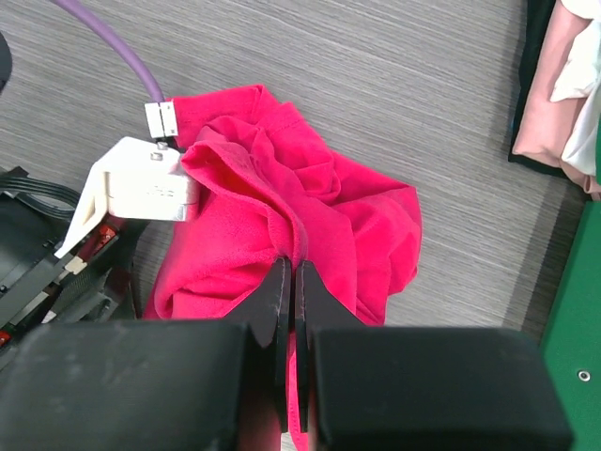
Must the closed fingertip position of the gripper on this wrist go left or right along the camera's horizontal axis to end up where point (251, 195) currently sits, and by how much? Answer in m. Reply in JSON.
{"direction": "left", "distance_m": 0.019}

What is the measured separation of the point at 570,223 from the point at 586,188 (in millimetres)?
42

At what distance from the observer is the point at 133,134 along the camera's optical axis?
0.968ft

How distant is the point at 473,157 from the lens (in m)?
0.298

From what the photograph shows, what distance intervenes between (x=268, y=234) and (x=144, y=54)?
0.233m

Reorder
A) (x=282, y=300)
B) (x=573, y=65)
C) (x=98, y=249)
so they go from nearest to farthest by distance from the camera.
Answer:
(x=282, y=300), (x=98, y=249), (x=573, y=65)

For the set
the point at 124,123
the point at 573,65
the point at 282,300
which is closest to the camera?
the point at 282,300

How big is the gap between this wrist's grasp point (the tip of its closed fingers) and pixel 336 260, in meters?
0.046

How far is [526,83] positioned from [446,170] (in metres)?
0.085

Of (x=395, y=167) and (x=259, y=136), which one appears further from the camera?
(x=395, y=167)

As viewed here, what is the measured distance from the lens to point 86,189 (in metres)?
0.165

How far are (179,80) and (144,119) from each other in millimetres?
43

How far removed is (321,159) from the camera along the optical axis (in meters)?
0.260

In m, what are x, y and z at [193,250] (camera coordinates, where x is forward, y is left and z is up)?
(0.172, 0.051, -0.012)

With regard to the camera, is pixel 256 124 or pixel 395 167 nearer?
pixel 256 124

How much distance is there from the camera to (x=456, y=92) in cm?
30.1

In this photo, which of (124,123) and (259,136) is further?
(124,123)

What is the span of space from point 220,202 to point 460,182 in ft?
0.684

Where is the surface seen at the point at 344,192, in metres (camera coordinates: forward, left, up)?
(0.270, -0.031, 0.024)

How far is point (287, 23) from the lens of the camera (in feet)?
0.993

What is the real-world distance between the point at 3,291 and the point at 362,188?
22.0cm

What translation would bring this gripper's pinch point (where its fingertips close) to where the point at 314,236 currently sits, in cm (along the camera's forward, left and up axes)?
(4.5, -0.9, 1.2)

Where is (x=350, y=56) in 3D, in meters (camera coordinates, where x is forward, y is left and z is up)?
(0.302, -0.040, 0.139)

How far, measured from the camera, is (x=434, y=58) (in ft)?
0.993

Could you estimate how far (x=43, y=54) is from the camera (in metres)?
0.297

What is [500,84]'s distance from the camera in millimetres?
302

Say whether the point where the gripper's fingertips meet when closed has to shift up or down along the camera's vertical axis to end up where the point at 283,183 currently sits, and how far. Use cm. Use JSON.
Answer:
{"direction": "up", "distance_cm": 4.2}
